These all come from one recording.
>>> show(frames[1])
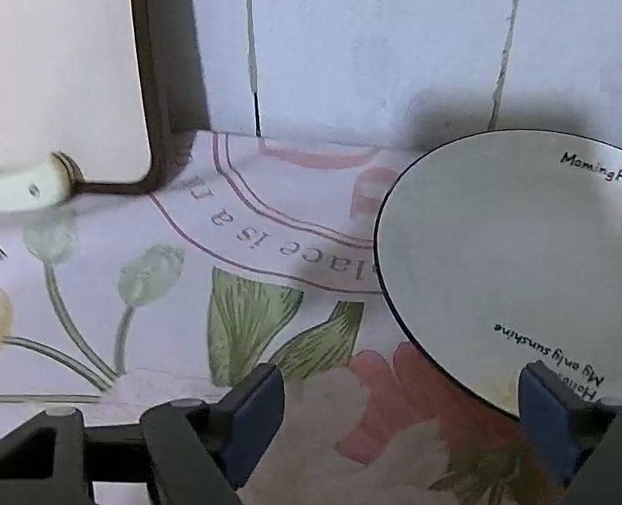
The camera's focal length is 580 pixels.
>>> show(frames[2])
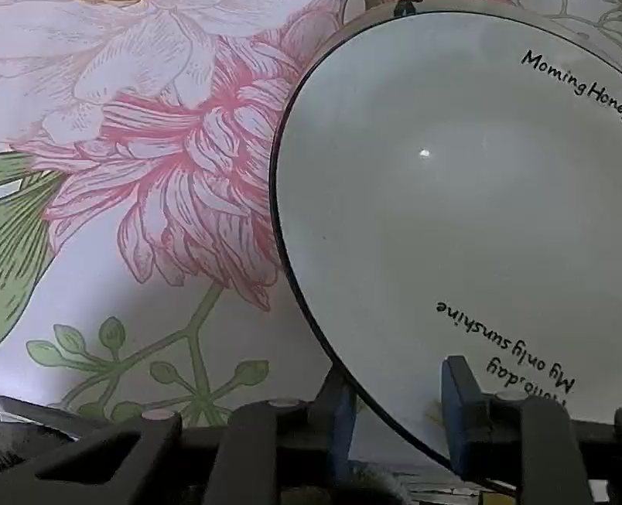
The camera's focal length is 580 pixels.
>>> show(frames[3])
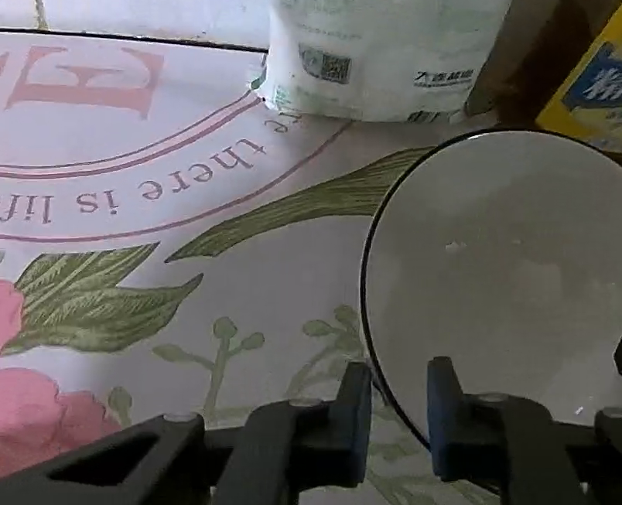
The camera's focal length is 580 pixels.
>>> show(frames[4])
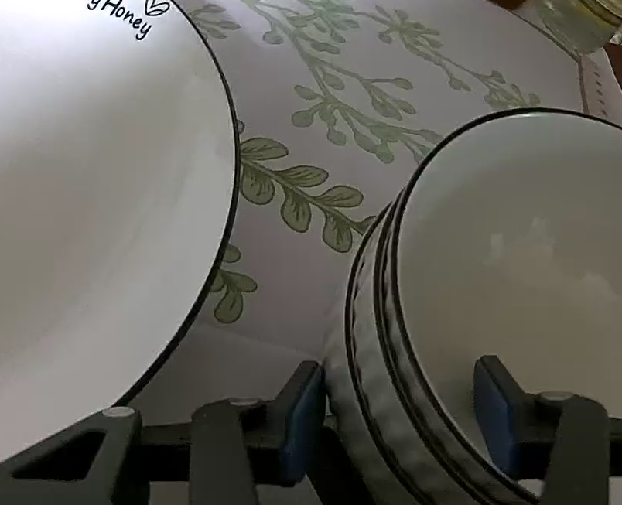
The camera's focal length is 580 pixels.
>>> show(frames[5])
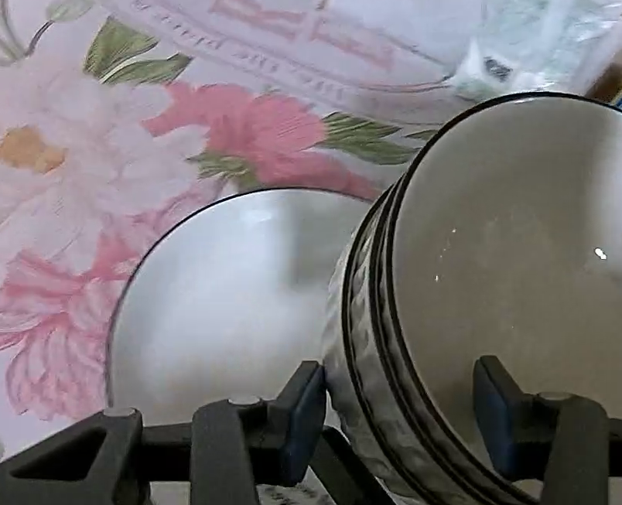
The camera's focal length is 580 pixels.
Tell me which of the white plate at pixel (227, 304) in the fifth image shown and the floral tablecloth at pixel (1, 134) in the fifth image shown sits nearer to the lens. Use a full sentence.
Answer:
Weighing the white plate at pixel (227, 304) in the fifth image shown against the floral tablecloth at pixel (1, 134) in the fifth image shown for camera distance, the nearer is the white plate.
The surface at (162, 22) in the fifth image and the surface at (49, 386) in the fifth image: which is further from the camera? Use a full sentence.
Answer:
Given the surface at (162, 22) in the fifth image and the surface at (49, 386) in the fifth image, the farther one from the lens is the surface at (162, 22) in the fifth image.
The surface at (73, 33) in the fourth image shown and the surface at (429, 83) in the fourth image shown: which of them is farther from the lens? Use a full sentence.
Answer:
Of the two, the surface at (73, 33) in the fourth image shown and the surface at (429, 83) in the fourth image shown, the farther is the surface at (429, 83) in the fourth image shown.
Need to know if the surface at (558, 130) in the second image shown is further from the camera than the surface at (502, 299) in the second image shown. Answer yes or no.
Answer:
yes
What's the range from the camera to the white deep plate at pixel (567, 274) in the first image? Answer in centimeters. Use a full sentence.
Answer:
The range from the camera to the white deep plate at pixel (567, 274) in the first image is 28.5 centimeters.
